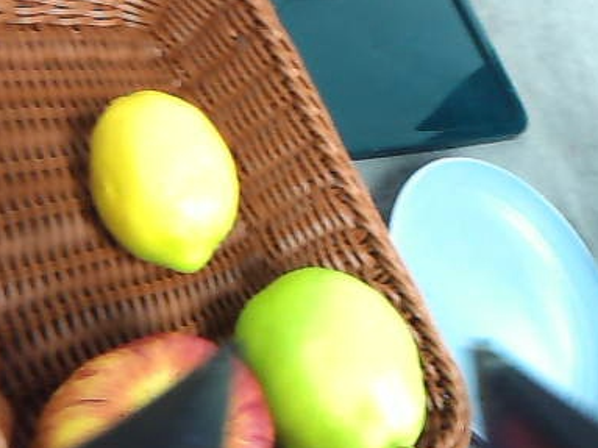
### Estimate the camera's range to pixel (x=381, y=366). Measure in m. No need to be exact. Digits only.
0.26

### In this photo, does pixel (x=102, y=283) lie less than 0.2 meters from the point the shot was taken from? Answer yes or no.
no

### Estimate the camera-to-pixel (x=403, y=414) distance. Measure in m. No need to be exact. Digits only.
0.26

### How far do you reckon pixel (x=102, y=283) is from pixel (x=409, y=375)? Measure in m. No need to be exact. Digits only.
0.13

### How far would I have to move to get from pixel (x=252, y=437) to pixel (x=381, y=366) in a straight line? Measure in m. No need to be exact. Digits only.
0.06

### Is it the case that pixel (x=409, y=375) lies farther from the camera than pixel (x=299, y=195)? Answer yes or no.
no

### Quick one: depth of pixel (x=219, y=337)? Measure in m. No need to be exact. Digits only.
0.32

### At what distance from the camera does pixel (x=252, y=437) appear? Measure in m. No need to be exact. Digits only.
0.23

